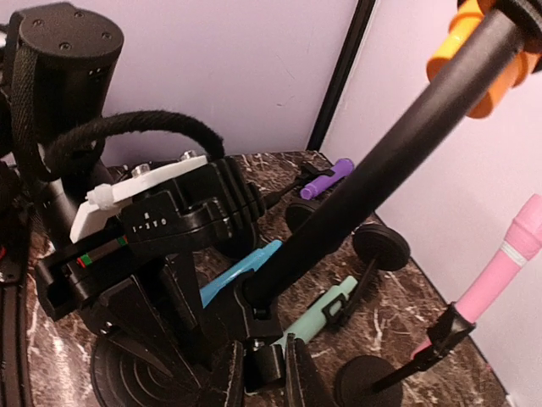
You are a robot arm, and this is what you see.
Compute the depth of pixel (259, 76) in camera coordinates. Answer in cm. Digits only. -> 62.6
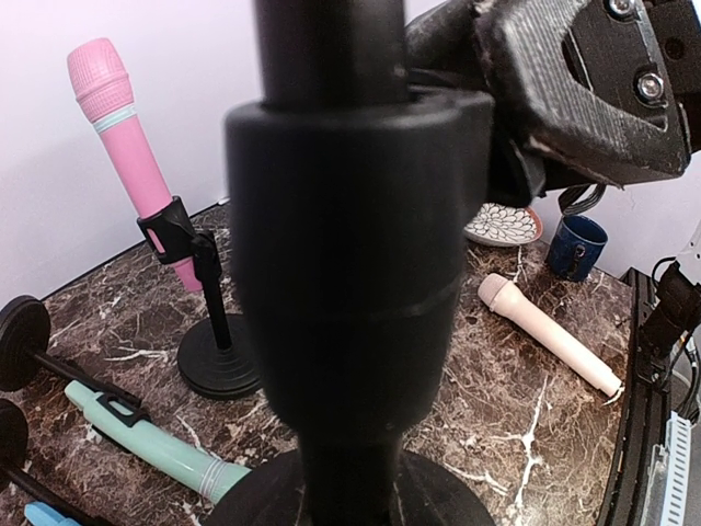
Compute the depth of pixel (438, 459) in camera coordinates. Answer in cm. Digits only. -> 32.0
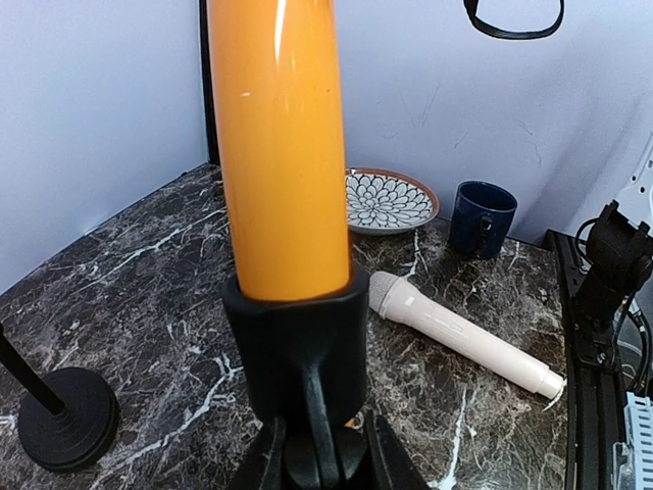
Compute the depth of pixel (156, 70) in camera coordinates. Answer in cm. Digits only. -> 56.1
